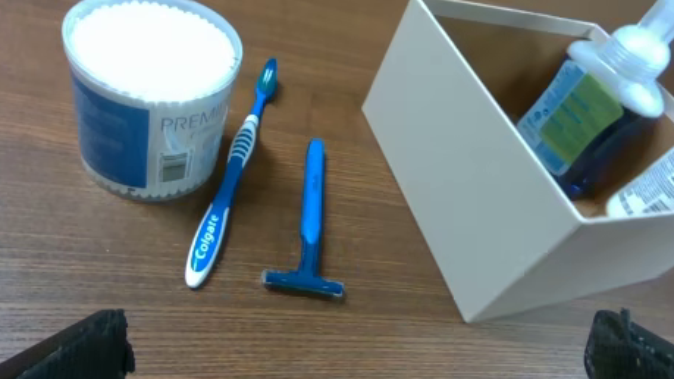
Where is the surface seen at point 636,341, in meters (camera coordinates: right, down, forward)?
(0.050, 0.025, 0.077)

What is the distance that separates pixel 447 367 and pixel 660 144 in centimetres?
22.2

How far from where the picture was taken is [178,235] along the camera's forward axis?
0.838 feet

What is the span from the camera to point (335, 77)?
1.288 ft

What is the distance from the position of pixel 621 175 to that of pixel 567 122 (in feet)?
0.20

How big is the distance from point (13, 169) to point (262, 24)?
0.23 metres

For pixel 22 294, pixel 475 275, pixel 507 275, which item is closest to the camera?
pixel 22 294

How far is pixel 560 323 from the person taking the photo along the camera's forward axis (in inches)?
11.65

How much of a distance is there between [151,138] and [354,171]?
14.2 centimetres

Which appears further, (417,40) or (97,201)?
(417,40)

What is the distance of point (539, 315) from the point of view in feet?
0.97

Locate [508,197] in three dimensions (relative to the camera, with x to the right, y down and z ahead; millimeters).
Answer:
(85, 4, 233)

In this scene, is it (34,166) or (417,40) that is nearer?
(34,166)

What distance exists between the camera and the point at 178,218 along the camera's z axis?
26.3 centimetres

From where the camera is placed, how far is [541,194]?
0.708 ft

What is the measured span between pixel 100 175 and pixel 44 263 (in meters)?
0.05

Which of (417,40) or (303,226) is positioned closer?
(303,226)

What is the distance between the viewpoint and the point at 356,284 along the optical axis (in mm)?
270

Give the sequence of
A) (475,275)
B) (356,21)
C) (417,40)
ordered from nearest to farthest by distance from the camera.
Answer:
(475,275)
(417,40)
(356,21)

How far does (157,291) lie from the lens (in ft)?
0.77

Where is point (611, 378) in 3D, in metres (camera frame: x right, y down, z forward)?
(0.050, 0.034, 0.085)

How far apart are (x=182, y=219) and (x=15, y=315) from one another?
8.4cm

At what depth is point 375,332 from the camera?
25.4 centimetres
